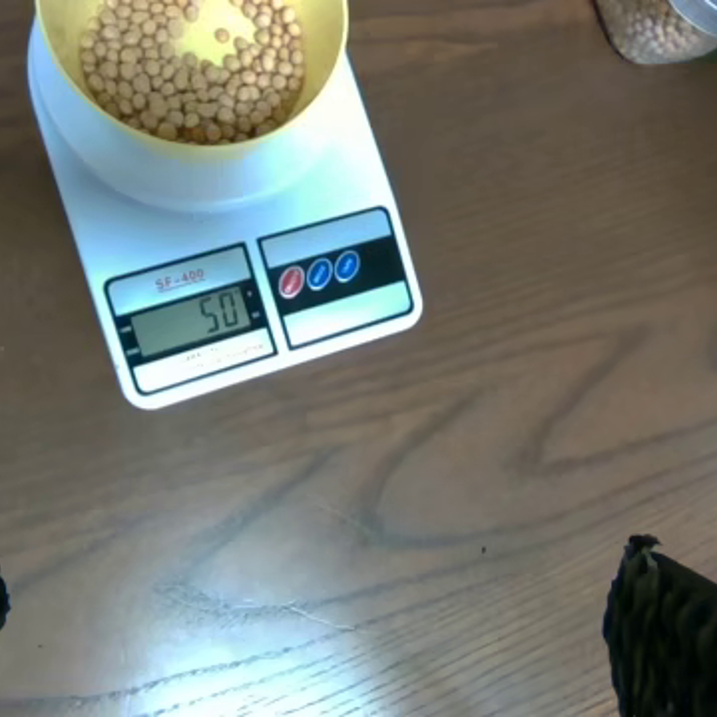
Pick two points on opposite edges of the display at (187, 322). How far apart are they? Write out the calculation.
Actual size: about 5.0 cm
Edges: (137, 337), (243, 306)
Size in pixels = sqrt((243 - 137)^2 + (337 - 306)^2) = 110 px
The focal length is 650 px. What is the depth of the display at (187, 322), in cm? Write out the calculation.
Depth = focal length * actual size / size in pixels = 650 * 5.0 / 110 = 29.5 cm
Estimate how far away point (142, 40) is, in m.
0.278
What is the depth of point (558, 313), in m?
0.360
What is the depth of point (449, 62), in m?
0.362
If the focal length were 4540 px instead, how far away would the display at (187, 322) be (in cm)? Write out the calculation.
Depth = focal length * actual size / size in pixels = 4540 * 5.0 / 110 = 206.4 cm
